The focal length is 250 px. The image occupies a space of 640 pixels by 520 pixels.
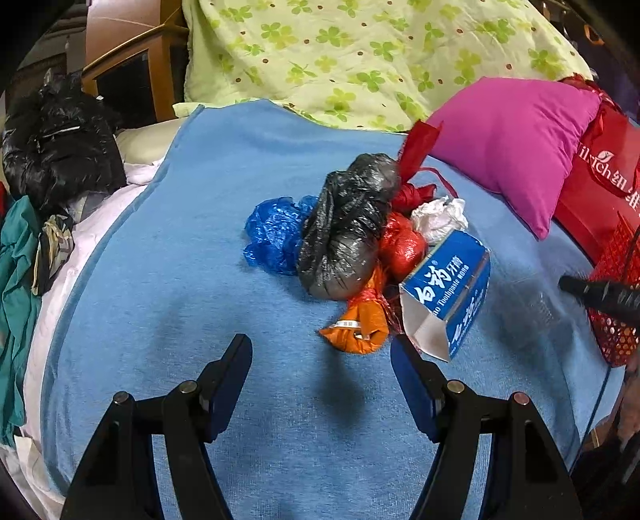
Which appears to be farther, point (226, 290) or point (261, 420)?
point (226, 290)

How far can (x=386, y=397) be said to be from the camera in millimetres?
147

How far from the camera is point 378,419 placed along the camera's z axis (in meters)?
0.138

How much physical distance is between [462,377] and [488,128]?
424 millimetres

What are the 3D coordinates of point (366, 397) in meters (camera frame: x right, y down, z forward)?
(0.032, 0.082, 0.148)

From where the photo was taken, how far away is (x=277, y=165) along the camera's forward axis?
0.384 m

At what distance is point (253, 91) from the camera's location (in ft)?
2.120

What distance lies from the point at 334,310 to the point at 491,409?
145 millimetres

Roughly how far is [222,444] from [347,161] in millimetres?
430

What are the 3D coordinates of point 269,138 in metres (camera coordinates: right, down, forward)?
(-0.102, -0.278, 0.440)

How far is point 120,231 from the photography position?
27.3cm

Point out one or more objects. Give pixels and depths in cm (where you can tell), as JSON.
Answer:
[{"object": "pillow", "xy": [516, 144]}, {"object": "blanket", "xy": [180, 280], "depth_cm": 21.5}, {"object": "basket", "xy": [610, 339]}]

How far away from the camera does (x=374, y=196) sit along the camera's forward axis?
15.9cm

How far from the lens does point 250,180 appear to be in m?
0.348

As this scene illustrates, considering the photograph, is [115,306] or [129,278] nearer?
[115,306]

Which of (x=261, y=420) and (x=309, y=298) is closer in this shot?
(x=261, y=420)

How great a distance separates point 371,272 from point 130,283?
0.247 metres

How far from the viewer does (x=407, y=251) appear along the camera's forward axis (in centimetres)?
19.0
